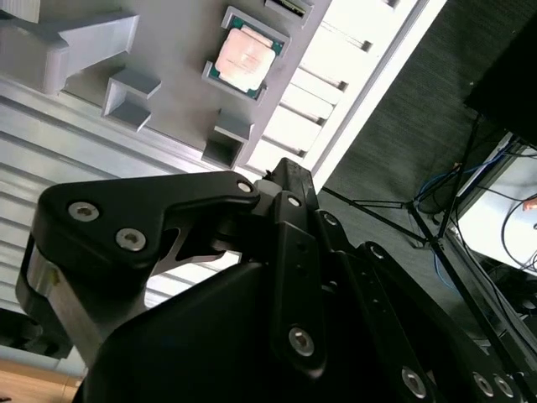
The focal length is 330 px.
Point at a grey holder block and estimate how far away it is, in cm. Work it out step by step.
Location: (127, 84)
Opposite edges: (121, 123), (139, 73)
Apparent span = √((139 - 121)² + (123 - 73)²) = 53 px
Actual span ≈ 4.8 cm
Depth = focal length × actual span / apparent span = 330 × 4.8 / 53 = 29.9 cm
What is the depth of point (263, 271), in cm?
8.7
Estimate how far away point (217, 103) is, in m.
0.322
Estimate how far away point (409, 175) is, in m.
1.323
